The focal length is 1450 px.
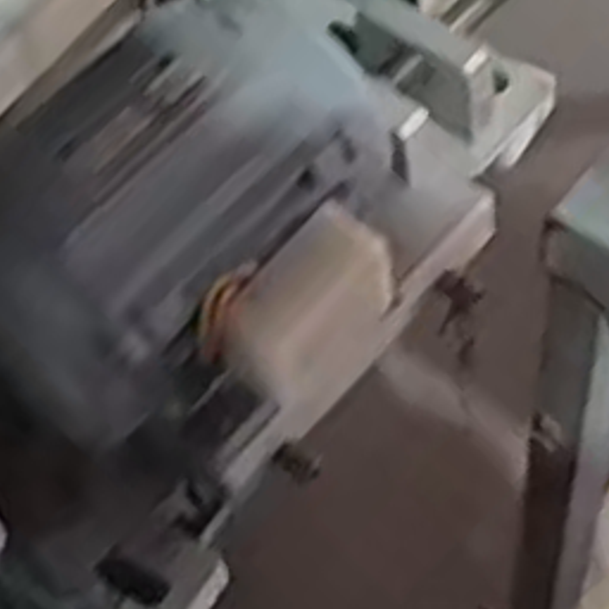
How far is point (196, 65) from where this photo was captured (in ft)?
1.305

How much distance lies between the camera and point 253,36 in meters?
0.403

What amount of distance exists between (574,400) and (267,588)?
0.834 m

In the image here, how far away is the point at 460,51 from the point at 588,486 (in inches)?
22.65

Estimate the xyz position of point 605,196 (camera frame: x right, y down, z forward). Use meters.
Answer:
(0.156, -0.056, 0.758)

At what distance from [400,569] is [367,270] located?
4.338ft

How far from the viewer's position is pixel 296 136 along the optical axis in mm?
394

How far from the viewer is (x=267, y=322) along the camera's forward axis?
1.268 ft

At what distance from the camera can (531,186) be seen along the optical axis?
150.3 cm

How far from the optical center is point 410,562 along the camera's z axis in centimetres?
168.8

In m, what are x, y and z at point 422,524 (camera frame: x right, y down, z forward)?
(0.132, 0.247, 1.670)

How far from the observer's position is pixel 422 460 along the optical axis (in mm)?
1627

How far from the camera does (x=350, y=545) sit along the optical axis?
5.537 ft

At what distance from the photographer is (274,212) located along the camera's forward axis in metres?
0.393

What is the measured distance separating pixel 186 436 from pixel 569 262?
1.233 feet

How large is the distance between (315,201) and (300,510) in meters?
1.304

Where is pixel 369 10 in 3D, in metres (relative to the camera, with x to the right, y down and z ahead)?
(0.023, -0.101, 0.495)

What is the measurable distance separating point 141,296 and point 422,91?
0.569 feet

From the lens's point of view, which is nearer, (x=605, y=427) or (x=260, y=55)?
(x=260, y=55)
